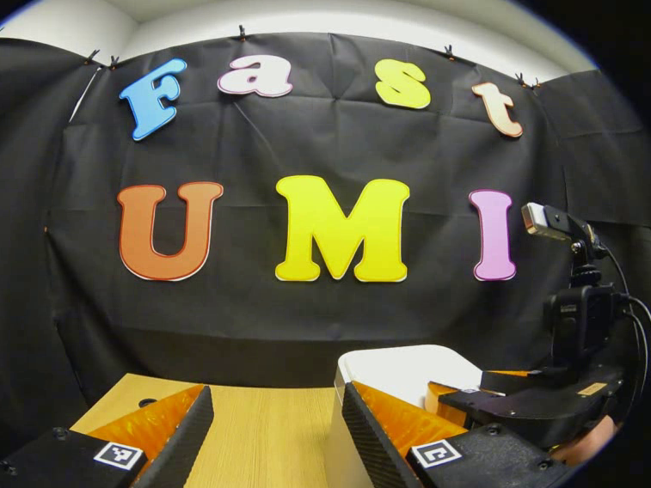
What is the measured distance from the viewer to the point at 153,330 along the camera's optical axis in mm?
360

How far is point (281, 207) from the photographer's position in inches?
15.53

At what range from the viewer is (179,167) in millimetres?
365

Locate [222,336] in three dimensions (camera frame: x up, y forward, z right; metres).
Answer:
(-0.162, 0.382, -0.158)

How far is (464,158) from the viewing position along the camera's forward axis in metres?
0.461

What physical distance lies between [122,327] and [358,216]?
1.451 ft

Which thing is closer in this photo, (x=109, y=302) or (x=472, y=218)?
(x=109, y=302)

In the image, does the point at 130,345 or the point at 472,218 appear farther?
the point at 472,218

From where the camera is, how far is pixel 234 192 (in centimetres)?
37.9

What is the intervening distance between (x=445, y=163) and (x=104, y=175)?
59.7 centimetres

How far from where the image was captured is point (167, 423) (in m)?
0.076

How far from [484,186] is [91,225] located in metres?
0.715

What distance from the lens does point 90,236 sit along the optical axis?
33.7 centimetres

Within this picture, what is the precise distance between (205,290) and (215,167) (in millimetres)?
213

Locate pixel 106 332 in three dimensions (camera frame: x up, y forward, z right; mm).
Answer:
(-168, 342, -378)

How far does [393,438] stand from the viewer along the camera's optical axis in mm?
78
